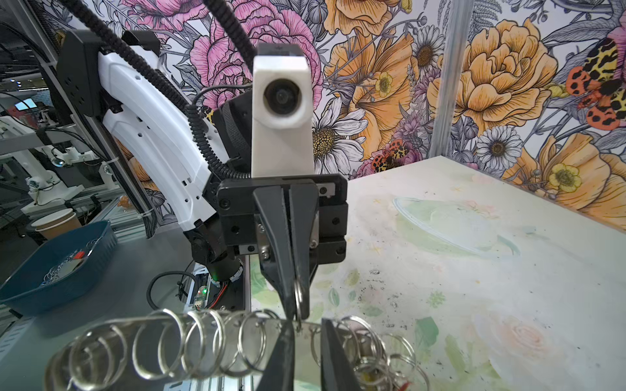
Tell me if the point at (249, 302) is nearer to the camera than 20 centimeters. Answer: Nope.
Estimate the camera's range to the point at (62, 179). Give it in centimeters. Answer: 97.7
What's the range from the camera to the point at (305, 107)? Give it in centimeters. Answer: 13.1
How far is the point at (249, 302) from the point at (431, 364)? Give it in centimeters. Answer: 30.3
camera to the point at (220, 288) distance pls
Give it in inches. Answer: 17.2
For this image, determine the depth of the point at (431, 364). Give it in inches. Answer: 11.5
